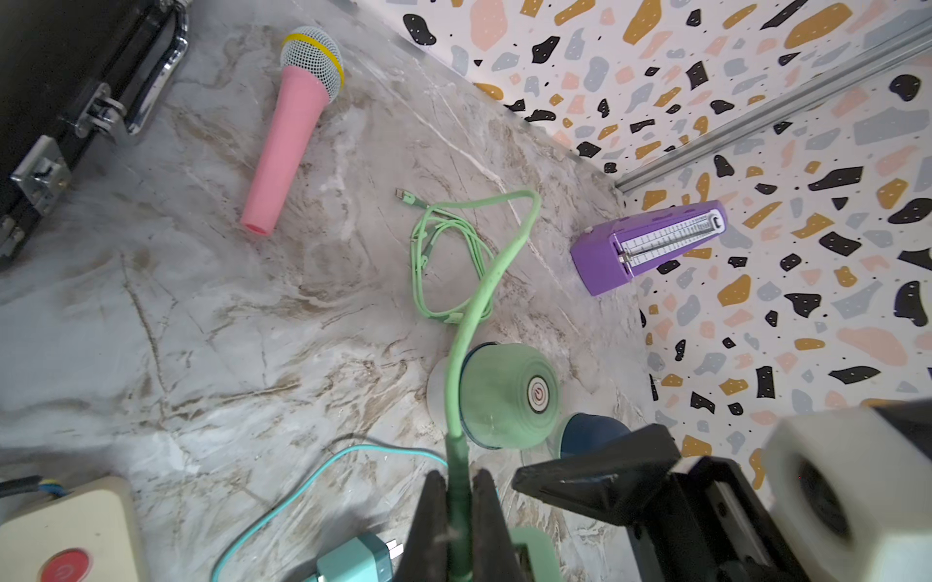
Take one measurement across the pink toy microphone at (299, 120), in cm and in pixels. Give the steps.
Actual size: about 15.8 cm
Edges: (275, 226), (321, 28)
Size in pixels = sqrt((321 - 275)^2 + (226 - 28)^2) = 203 px
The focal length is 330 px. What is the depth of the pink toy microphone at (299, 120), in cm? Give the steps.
Depth = focal length * actual size / size in pixels = 330 * 15.8 / 203 = 25.7 cm
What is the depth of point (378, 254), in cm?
32.6
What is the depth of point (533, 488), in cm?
16.8
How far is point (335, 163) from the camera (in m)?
0.31
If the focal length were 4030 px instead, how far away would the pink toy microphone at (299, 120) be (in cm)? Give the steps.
Depth = focal length * actual size / size in pixels = 4030 * 15.8 / 203 = 313.7 cm
